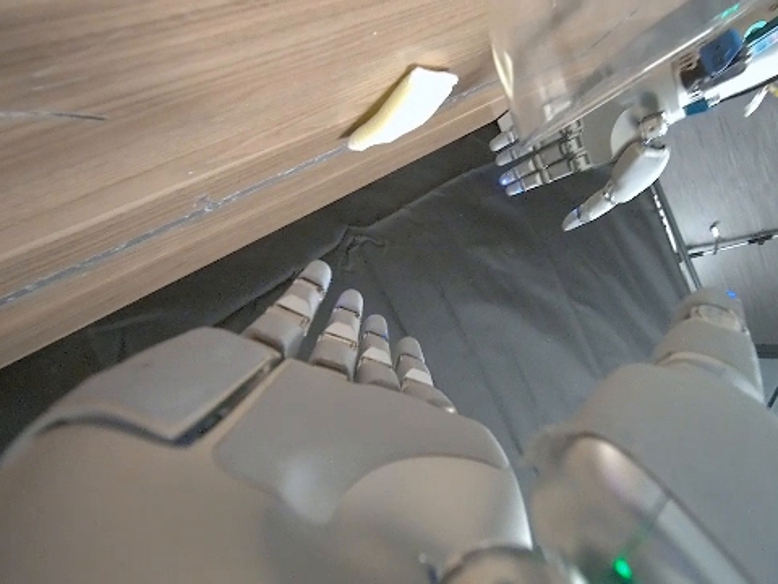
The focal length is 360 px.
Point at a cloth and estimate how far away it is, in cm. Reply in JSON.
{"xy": [404, 104], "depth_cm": 32.8}
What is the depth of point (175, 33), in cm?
14.5
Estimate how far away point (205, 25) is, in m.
0.149
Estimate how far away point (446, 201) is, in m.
0.725
